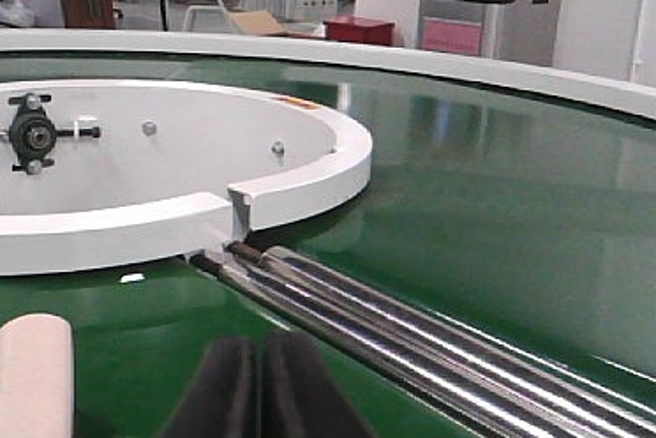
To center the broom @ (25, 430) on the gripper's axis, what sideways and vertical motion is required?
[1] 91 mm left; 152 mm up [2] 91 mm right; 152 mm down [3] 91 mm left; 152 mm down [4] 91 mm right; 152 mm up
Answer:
3
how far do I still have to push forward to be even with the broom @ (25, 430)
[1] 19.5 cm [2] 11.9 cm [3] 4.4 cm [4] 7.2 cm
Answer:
1
